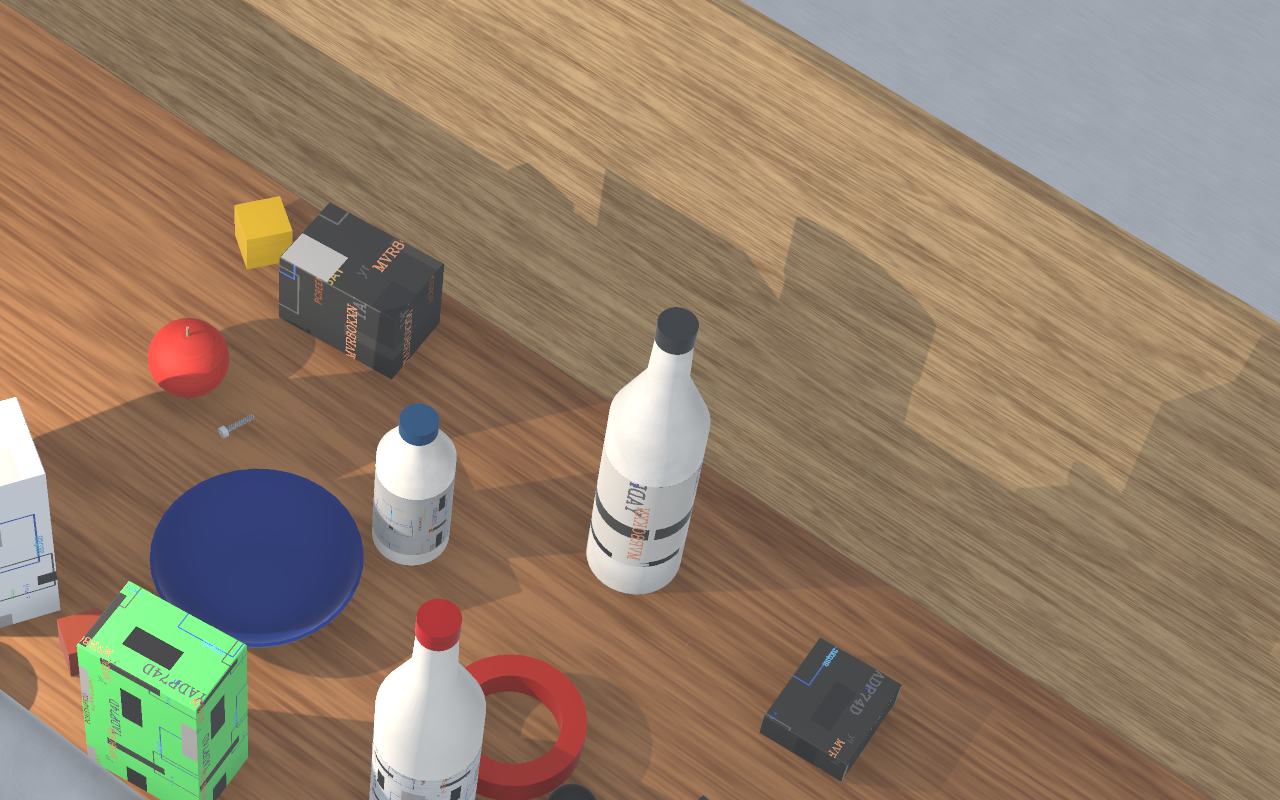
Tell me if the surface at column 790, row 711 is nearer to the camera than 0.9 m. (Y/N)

N

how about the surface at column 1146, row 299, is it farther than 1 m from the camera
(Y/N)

Y

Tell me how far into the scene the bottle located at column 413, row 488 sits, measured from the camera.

2.13 m.

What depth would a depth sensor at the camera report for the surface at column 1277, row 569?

2.34 m from the camera.

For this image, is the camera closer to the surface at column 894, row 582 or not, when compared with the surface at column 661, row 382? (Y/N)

N

